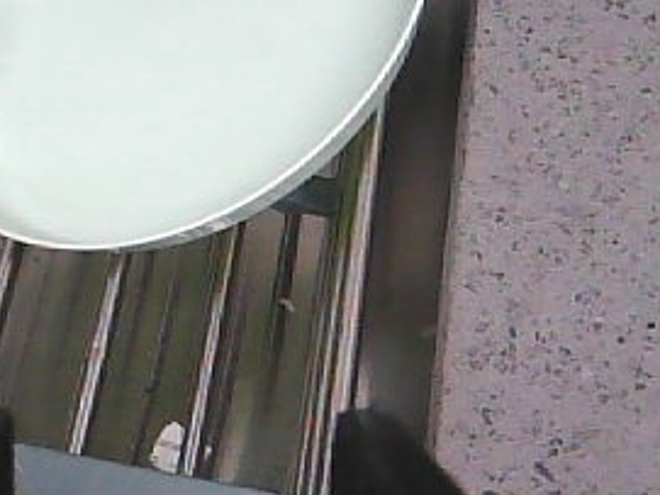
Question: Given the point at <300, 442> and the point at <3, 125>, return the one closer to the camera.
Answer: the point at <300, 442>

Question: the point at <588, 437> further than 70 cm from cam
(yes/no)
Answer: no

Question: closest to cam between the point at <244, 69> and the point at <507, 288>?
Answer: the point at <507, 288>

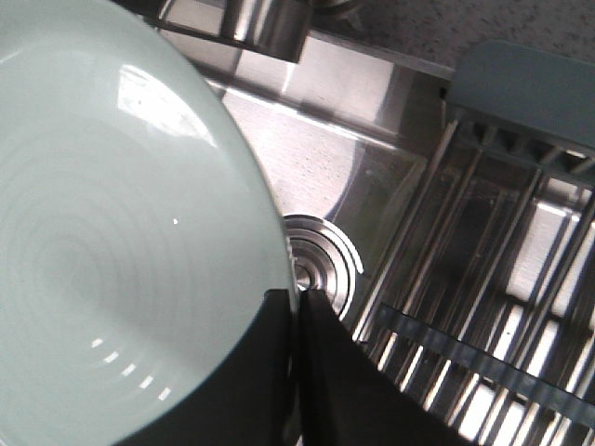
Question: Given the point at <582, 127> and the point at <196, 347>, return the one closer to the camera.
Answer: the point at <196, 347>

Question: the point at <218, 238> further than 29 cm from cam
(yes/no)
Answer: no

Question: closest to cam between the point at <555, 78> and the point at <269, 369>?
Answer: the point at <269, 369>

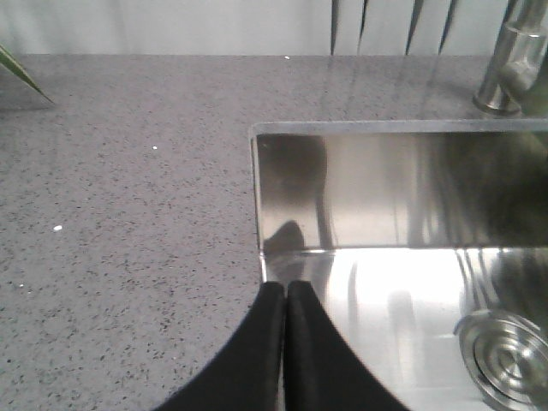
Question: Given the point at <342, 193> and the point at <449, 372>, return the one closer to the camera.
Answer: the point at <449, 372>

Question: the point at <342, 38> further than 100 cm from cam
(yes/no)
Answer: no

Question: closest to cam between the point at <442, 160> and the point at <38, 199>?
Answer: the point at <38, 199>

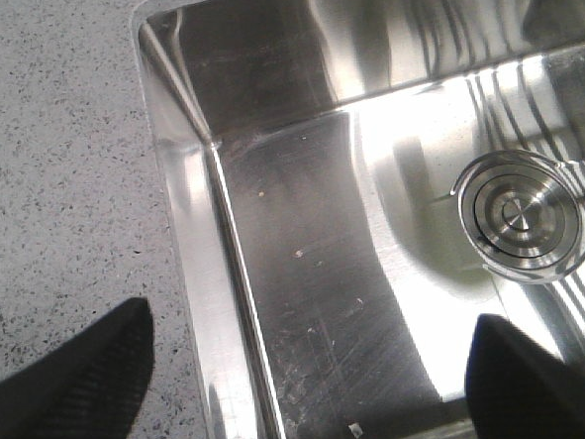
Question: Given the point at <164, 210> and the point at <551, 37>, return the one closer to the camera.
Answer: the point at <164, 210>

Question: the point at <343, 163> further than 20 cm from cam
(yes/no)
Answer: yes

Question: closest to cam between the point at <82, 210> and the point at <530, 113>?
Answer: the point at <82, 210>

